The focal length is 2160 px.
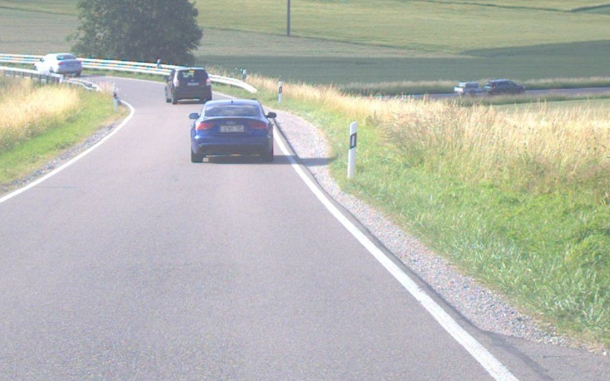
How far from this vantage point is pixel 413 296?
55.0 ft

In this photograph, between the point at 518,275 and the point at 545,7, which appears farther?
the point at 545,7

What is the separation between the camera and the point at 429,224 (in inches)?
1021

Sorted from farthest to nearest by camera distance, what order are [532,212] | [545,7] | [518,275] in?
[532,212] > [545,7] > [518,275]

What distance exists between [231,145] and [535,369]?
3381cm

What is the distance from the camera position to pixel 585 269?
18.0 m

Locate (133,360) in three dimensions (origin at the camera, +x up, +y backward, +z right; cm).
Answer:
(-99, -1261, -100)

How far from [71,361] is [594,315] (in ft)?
15.5

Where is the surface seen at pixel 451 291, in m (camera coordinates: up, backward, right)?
(-0.83, -18.00, 1.21)

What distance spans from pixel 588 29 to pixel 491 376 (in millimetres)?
10571

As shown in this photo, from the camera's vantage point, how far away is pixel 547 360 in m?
12.8

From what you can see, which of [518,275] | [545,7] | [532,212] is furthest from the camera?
[532,212]

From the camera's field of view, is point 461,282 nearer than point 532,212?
Yes

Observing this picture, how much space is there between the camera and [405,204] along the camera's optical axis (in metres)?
30.2

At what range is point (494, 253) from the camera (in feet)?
67.9

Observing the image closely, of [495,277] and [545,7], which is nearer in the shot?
[495,277]

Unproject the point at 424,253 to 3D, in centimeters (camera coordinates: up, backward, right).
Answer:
(-64, -2239, 123)

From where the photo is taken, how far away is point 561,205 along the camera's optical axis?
86.7 ft

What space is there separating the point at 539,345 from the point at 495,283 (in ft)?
14.2

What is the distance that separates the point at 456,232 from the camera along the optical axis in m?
23.9

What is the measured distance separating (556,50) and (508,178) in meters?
11.8

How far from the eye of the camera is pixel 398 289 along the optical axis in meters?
17.5

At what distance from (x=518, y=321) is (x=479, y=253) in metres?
4.92
